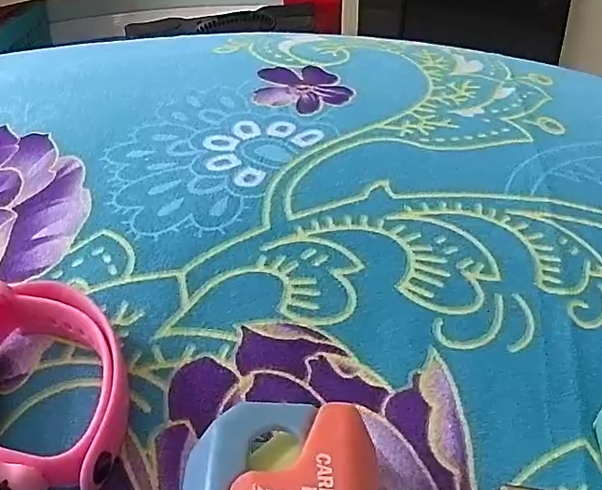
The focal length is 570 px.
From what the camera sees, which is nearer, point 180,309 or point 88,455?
point 88,455

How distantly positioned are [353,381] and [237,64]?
18.7 cm

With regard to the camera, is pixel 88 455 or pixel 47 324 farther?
pixel 47 324

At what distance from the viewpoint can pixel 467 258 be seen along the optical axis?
0.18 meters

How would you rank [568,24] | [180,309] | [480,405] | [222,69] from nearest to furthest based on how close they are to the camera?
[480,405], [180,309], [222,69], [568,24]

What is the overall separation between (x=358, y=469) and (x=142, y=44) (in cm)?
28.9

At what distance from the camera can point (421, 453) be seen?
0.425ft

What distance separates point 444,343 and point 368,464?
0.06 meters

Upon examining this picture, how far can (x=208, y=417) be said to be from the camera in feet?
0.44

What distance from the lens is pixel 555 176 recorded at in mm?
210

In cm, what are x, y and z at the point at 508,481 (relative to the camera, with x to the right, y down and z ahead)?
(5.1, 5.4, 12.3)

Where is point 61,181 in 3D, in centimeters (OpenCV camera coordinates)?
(-9.3, -2.9, 21.3)

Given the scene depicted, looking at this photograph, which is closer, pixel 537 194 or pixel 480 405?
pixel 480 405

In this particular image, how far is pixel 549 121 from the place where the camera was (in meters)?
0.24

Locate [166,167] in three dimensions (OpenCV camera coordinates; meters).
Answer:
(-0.050, -0.031, 0.213)

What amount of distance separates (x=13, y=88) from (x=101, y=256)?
0.593 feet

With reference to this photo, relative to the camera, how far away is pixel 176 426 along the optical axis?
13.4 cm

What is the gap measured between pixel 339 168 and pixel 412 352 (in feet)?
0.27

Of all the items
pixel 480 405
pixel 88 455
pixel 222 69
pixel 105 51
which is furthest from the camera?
pixel 105 51

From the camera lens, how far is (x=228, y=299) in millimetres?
163

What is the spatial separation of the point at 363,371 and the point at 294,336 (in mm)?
21

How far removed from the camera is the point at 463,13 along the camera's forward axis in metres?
1.07

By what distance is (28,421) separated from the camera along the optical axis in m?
0.13
